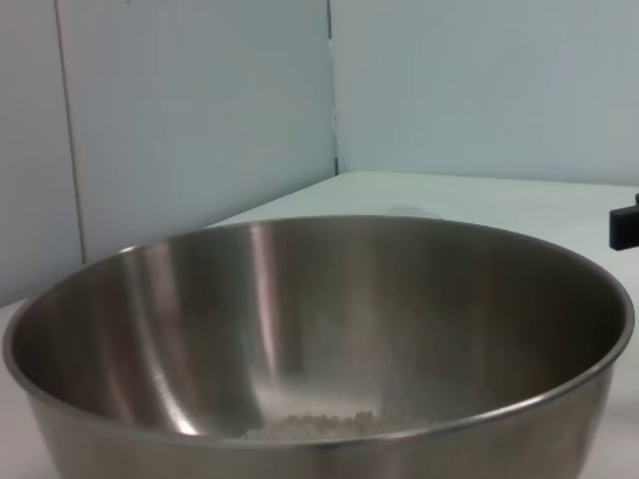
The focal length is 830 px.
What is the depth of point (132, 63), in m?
0.707
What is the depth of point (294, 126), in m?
0.928
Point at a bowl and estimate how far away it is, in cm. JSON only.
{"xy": [274, 304], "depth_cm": 40.8}
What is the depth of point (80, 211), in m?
0.663
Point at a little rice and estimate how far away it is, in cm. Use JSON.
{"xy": [314, 427], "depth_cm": 38.5}
